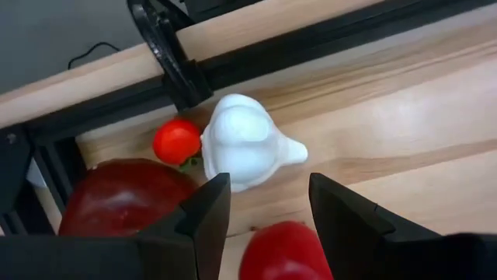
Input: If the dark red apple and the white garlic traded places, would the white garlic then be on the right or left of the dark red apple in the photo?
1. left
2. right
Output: 1
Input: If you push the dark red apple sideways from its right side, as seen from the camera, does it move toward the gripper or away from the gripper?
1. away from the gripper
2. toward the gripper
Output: 1
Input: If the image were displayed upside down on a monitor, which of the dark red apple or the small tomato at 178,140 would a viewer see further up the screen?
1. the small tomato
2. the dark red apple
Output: 2
